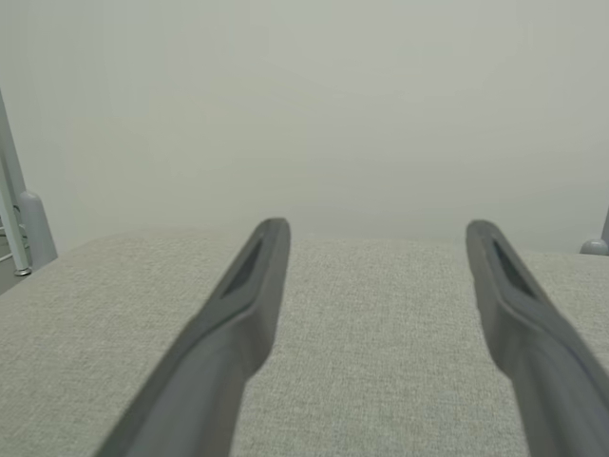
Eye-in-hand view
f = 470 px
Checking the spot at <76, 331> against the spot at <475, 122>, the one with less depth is the spot at <76, 331>.
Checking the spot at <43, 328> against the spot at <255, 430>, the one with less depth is the spot at <255, 430>.
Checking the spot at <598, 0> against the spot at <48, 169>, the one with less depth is the spot at <598, 0>.
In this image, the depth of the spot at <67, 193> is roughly 0.895 m.
